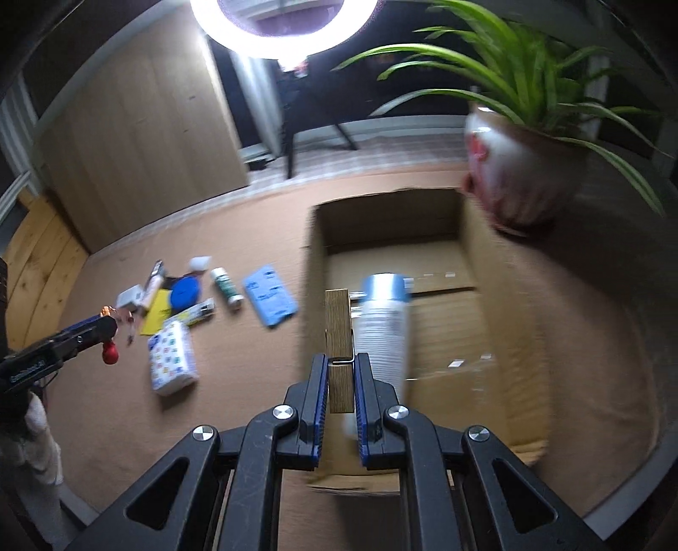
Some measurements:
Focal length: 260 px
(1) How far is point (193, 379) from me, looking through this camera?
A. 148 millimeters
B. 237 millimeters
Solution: B
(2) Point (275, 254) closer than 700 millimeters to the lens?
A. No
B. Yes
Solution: B
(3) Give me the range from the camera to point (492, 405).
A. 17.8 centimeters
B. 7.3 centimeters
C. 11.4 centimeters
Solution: A
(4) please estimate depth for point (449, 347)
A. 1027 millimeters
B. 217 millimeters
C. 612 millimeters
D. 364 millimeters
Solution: B
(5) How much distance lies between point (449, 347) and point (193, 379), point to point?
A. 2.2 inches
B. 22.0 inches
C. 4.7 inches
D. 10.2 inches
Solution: D
